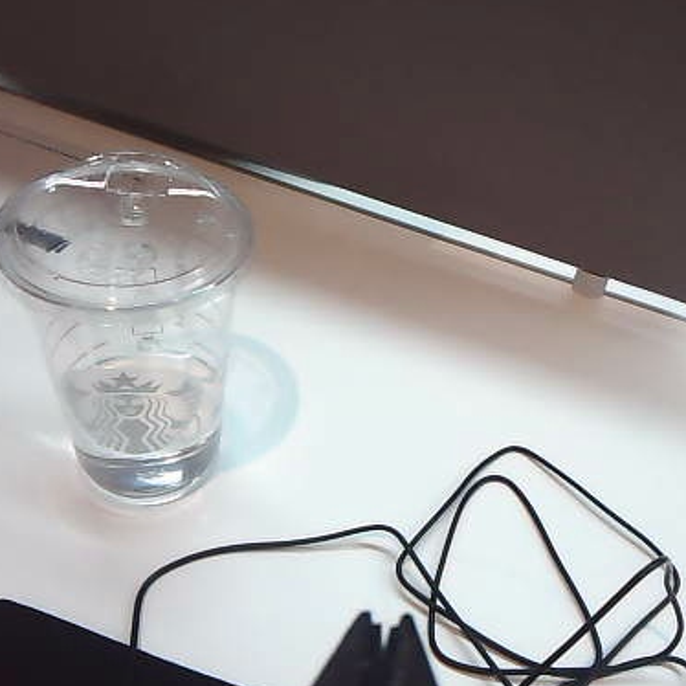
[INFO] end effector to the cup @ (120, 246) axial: 22.6 centimetres
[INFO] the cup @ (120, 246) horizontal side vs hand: left
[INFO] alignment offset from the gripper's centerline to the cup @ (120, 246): 13.0 centimetres left, 6.1 centimetres down
